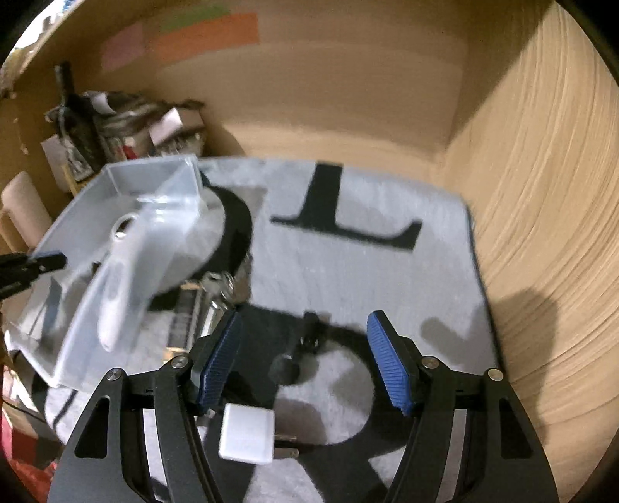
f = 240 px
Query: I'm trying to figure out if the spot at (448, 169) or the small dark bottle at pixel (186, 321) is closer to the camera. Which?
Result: The small dark bottle at pixel (186, 321) is in front.
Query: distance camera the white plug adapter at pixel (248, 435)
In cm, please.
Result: 10.3 cm, roughly.
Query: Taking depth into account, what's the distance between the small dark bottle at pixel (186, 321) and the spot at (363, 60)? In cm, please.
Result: They're about 39.5 cm apart.
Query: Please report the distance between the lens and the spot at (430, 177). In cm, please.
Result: I'd estimate 36.7 cm.
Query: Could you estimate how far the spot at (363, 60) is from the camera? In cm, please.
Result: 25.4 cm.
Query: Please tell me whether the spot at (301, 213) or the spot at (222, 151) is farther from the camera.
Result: The spot at (222, 151) is the farther one.
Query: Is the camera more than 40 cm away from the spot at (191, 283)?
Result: no
